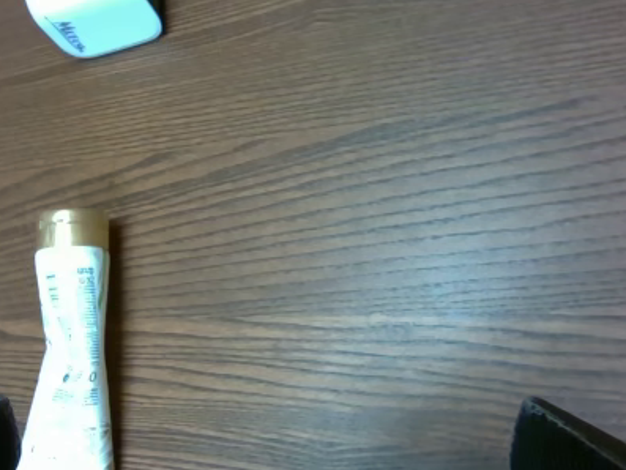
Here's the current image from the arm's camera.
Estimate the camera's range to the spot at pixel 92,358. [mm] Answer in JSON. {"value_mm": 308}
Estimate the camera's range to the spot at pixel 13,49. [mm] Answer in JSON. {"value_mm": 426}
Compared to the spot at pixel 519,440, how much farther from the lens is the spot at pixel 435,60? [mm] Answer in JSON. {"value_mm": 233}
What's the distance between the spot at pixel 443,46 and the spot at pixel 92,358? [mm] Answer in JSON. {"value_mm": 295}
